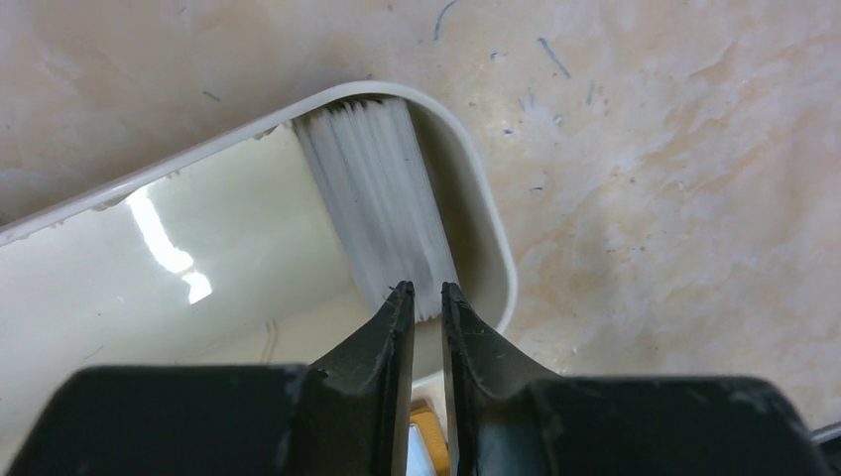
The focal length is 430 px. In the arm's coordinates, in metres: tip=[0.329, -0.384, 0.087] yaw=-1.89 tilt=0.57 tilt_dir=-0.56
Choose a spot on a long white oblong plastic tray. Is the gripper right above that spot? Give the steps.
Long white oblong plastic tray: pixel (182, 268)
Where the gripper would land: (420, 271)
Offset right in the picture ≈ -0.108 m
Offset up in the picture ≈ -0.013 m
Picture right, in the arm's axes = (cos(yaw), sin(yaw)) = (cos(-1.89), sin(-1.89)) = (-0.314, -0.949)
Picture up, in the arm's axes = (-sin(yaw), cos(yaw)) = (0.949, -0.314)
Move = offset right × picture right + offset up × picture up = -0.108 × (-0.314, -0.949) + (-0.013) × (0.949, -0.314) = (0.022, 0.107) m
Goal = tip + move = (0.329, -0.384) + (0.022, 0.107) = (0.351, -0.277) m
Length of the move = √(0.022² + 0.107²) = 0.109 m
Lined up (within 0.02 m)? 0.109 ≥ 0.02, so no
